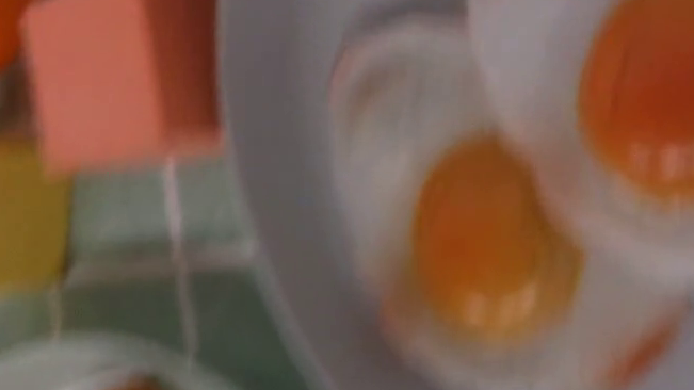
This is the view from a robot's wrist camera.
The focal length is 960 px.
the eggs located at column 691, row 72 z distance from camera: 16 cm.
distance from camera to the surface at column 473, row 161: 20 cm.
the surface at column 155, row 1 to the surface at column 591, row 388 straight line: 12 cm.
